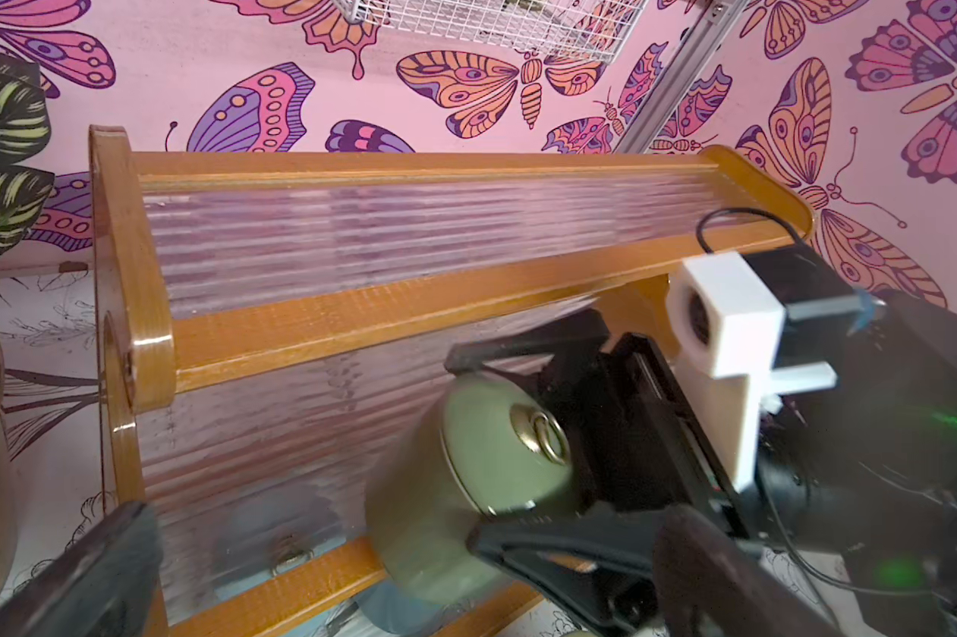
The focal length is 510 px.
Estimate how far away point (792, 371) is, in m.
0.172
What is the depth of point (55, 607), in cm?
6.7
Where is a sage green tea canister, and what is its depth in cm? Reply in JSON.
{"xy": [481, 459], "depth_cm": 21.1}
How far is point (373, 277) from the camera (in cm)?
20.6
